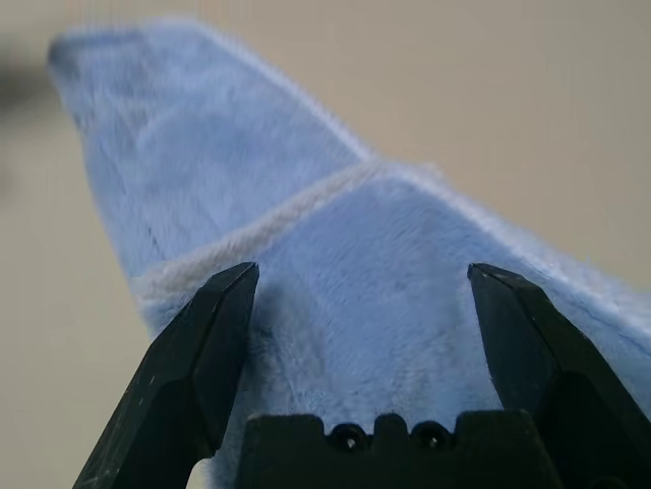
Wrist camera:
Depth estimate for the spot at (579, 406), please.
Around 7.5 cm.
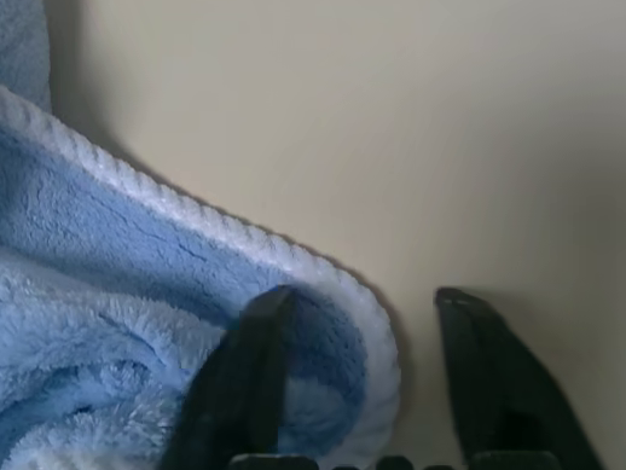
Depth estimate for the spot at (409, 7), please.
Around 13.5 cm.
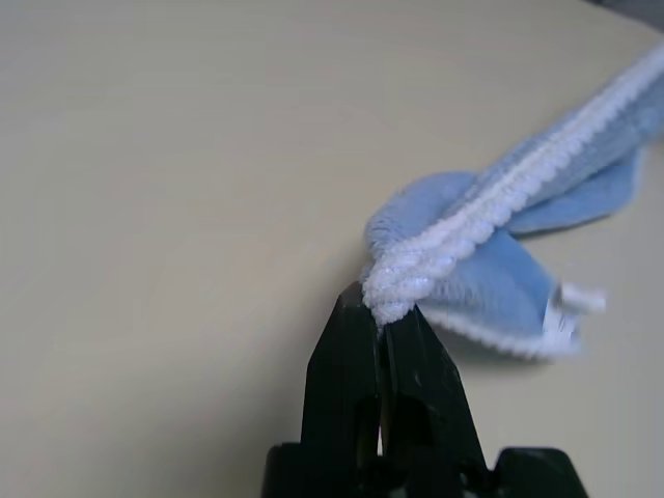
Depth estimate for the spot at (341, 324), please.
Around 9.3 cm.
